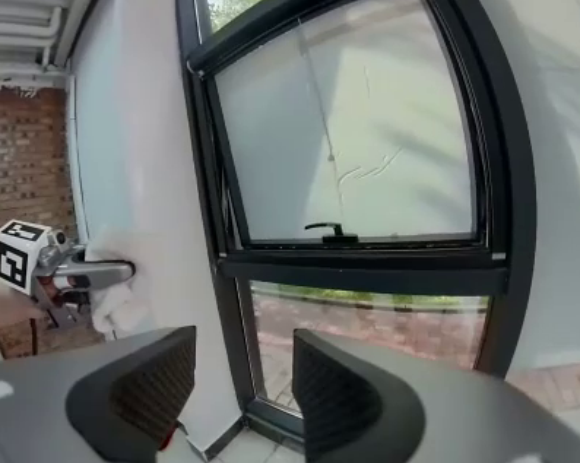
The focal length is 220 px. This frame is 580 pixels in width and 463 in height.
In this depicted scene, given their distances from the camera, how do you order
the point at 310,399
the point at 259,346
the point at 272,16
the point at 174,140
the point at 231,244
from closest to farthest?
the point at 310,399 < the point at 272,16 < the point at 174,140 < the point at 231,244 < the point at 259,346

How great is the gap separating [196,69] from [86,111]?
71.1 centimetres

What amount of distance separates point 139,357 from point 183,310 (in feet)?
2.484

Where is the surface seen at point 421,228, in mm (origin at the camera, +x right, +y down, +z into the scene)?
(388, -6, 629)

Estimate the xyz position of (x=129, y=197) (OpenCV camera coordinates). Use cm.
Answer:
(-49.9, -10.5, 57.2)

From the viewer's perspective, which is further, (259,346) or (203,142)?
(259,346)

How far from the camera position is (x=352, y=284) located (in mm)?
596

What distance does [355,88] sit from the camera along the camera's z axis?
586 mm

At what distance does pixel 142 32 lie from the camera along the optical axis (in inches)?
21.11

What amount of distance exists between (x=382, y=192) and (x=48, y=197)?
2.039 m

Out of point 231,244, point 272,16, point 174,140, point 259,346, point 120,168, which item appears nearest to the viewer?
point 272,16

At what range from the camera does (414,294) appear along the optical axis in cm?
52.7

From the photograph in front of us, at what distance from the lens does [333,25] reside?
0.536 m

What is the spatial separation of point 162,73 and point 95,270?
814mm

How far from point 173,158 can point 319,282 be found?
64.5 cm

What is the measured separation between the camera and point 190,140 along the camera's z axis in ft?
2.471

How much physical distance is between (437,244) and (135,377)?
2.258 ft

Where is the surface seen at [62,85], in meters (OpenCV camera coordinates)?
(-1.772, -1.201, 0.977)

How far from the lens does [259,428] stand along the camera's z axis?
902mm

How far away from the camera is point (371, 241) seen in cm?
67.0

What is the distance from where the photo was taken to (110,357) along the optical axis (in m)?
0.059

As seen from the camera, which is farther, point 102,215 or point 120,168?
point 102,215

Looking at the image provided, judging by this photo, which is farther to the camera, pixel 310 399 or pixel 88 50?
pixel 88 50
